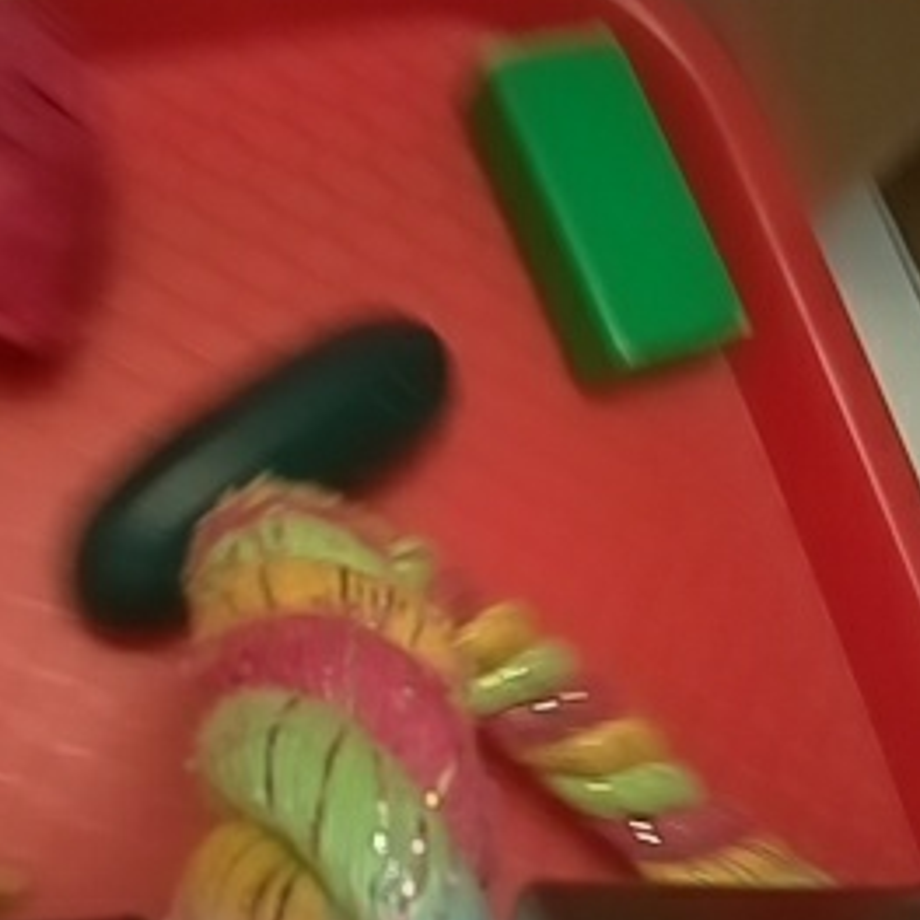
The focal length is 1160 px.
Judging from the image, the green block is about 0.06m long.
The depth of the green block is 0.20m.
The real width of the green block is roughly 0.03m.
